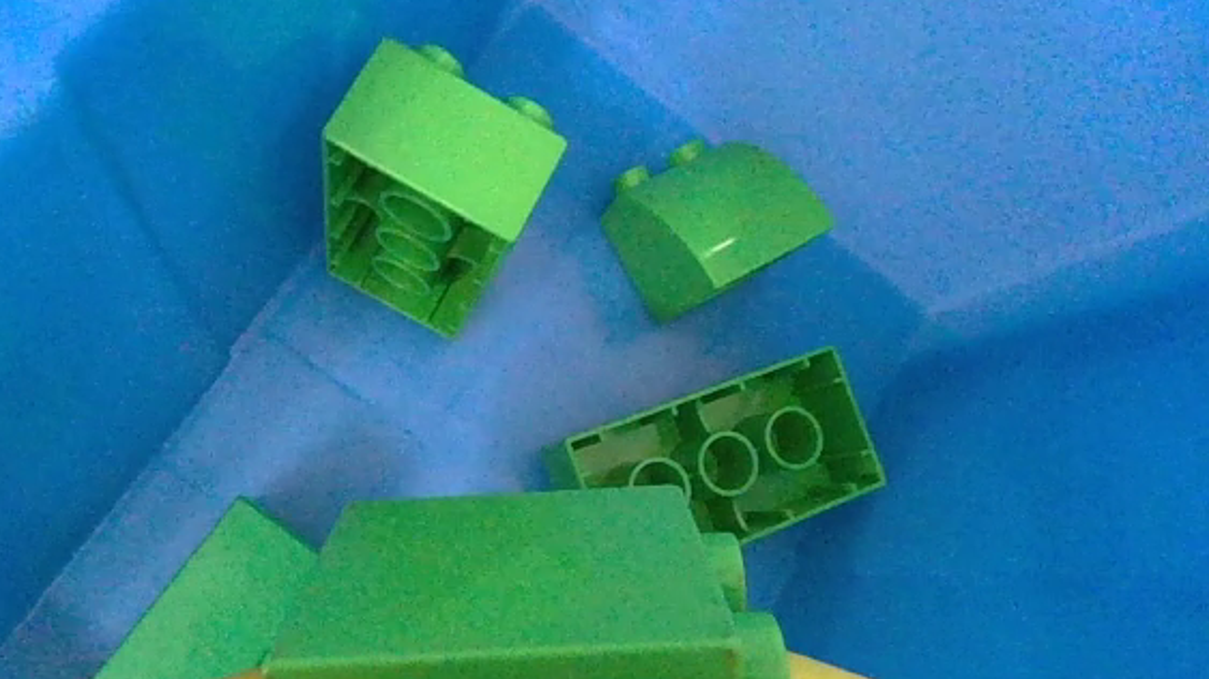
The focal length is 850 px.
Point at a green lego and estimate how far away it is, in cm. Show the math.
Location: (439, 166)
Edge pixels: (326, 126), (516, 236)
Apparent size = sqrt((516 - 326)**2 + (236 - 126)**2) = 220 px
Actual size ~ 3.1 cm
Distance from the camera = focal length * actual size / apparent size = 850 * 3.1 / 220 = 12.0 cm
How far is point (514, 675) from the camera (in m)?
0.07
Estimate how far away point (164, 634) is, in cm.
13.2
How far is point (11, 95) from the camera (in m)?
0.07
